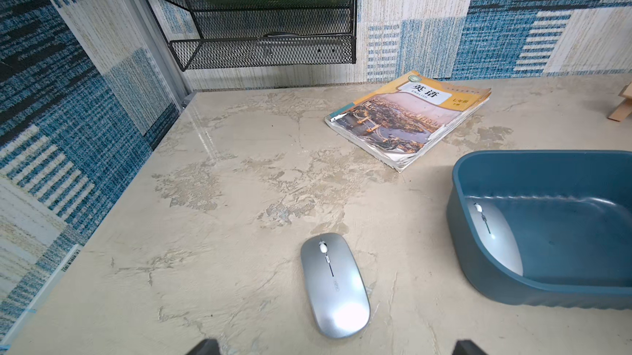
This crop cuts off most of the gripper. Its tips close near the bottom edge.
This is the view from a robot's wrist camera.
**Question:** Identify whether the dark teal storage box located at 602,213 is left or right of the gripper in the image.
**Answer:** right

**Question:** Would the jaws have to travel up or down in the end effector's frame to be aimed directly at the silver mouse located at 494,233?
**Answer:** down

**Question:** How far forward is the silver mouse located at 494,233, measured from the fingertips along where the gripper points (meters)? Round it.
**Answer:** around 0.16 m

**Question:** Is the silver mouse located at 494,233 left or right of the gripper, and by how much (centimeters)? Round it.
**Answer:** right: 16 cm

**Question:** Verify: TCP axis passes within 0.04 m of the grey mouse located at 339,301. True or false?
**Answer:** false

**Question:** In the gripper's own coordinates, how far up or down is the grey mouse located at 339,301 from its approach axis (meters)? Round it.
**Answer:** down: 0.09 m

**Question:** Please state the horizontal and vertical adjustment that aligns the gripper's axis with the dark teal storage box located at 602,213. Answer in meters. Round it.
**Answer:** right: 0.32 m and down: 0.05 m

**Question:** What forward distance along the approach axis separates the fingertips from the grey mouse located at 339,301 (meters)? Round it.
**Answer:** around 0.11 m

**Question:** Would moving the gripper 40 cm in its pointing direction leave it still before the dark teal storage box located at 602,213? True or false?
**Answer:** false

